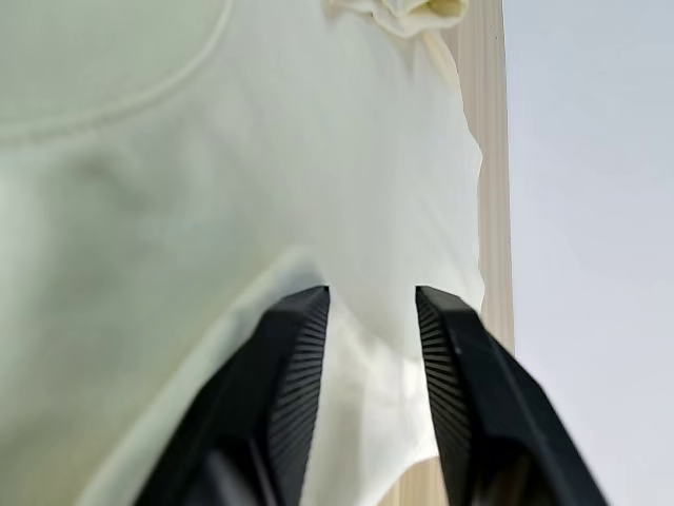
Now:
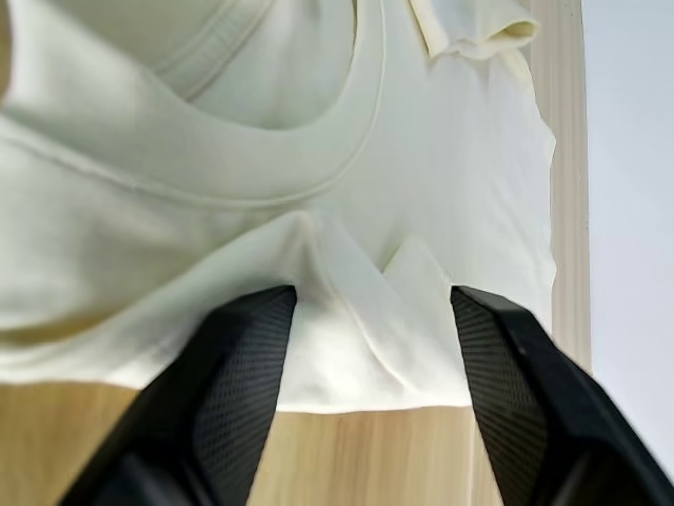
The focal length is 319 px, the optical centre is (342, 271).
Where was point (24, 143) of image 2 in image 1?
out of view
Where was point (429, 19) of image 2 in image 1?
out of view
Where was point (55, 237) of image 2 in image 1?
out of view
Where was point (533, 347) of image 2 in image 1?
on the gripper
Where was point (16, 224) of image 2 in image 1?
out of view
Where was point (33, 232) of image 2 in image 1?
out of view
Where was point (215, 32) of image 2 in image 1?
out of view
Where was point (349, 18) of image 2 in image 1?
out of view
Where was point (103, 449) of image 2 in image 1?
on the gripper
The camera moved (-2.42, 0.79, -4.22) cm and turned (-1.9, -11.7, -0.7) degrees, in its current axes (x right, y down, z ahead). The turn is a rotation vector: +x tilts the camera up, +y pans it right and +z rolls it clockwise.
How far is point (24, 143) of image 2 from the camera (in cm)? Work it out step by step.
Match in image 1: out of view, so can't triangulate
Depth ≈ 7.4 cm
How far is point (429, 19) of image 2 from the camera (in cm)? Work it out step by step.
Match in image 1: out of view, so can't triangulate
Depth ≈ 18.9 cm
